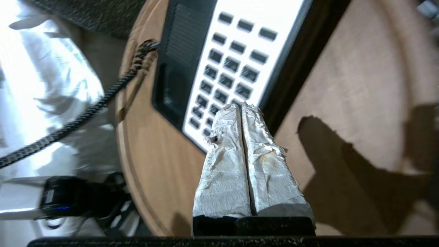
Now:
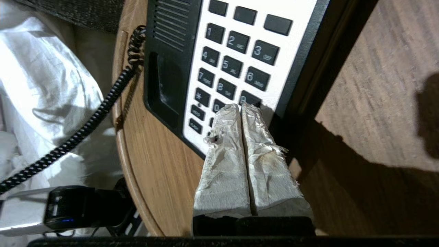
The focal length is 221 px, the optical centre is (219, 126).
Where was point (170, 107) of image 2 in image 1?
[173, 107]
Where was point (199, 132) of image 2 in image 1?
[197, 128]
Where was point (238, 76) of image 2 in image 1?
[230, 88]
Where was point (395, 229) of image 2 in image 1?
[333, 202]
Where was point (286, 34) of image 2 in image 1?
[265, 63]
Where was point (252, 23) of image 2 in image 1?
[243, 52]
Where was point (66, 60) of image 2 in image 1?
[74, 60]
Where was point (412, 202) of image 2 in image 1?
[343, 182]
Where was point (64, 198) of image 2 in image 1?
[60, 186]
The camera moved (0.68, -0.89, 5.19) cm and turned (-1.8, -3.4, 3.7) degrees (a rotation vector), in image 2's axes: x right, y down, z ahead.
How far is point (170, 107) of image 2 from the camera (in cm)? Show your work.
Match in image 1: (173, 107)
Lens distortion: small
Corrected for the turn = (173, 107) rotated by (1.8, 3.4, -3.7) degrees = (185, 103)
Shift in x = 185 - 170 = 15 px
Pixels from centre = 185 - 219 = -34 px
Depth = (focal length * move right - pixels from centre * move ahead) / shift = (221 * 0.68 - (-34) * 5.19) / 15 = (150.28 - (-176.46)) / 15 = 326.74 / 15 = 21.8 cm
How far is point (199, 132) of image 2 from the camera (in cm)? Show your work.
Match in image 1: (197, 128)
Lens distortion: small
Corrected for the turn = (197, 128) rotated by (1.8, 3.4, -3.7) degrees = (210, 122)
Shift in x = 210 - 199 = 11 px
Pixels from centre = 210 - 219 = -9 px
Depth = (focal length * move right - pixels from centre * move ahead) / shift = (221 * 0.68 - (-9) * 5.19) / 11 = (150.28 - (-46.71)) / 11 = 196.99 / 11 = 17.9 cm
